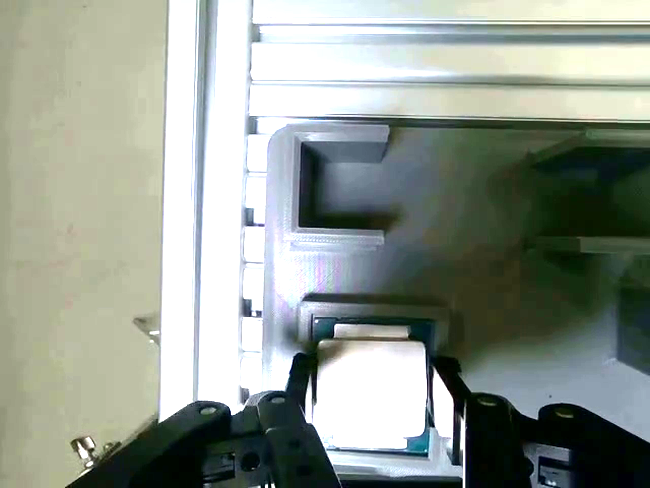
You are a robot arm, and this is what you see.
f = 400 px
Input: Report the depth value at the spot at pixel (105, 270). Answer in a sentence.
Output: I'd say 105.4 cm.
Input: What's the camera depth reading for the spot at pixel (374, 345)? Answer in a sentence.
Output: It's about 14.9 cm away.
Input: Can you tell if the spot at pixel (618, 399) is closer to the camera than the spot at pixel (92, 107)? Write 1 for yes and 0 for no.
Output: 1
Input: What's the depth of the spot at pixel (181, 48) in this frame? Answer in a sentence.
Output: It's about 17.0 cm away.
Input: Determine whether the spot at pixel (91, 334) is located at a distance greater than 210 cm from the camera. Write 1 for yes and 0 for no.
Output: 0
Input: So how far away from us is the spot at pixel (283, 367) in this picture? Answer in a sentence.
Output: Its depth is about 16.5 cm.
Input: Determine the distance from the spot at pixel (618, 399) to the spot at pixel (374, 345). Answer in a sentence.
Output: I'd say 10.3 cm.
